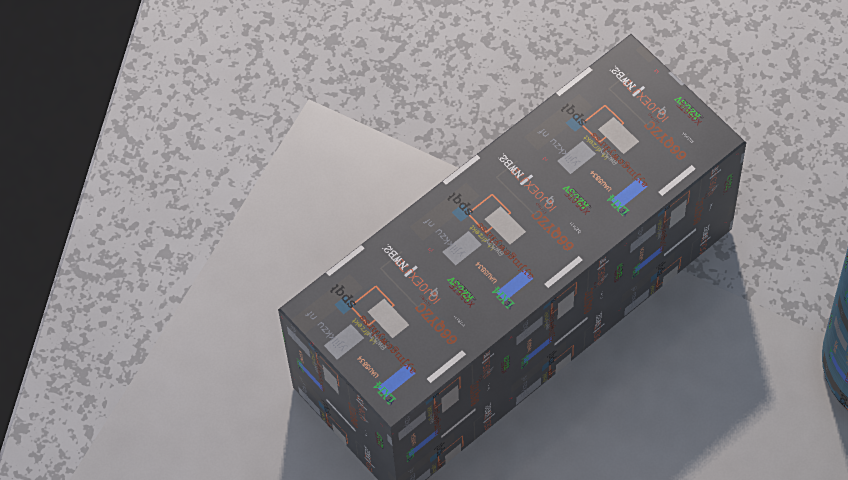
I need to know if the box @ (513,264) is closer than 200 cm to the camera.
yes
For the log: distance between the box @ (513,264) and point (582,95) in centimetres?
Estimated: 8.3 cm.
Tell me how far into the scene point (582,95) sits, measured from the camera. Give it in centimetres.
I'd estimate 108.3 cm.
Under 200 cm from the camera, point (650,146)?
yes
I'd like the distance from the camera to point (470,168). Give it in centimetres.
Around 106.9 cm.
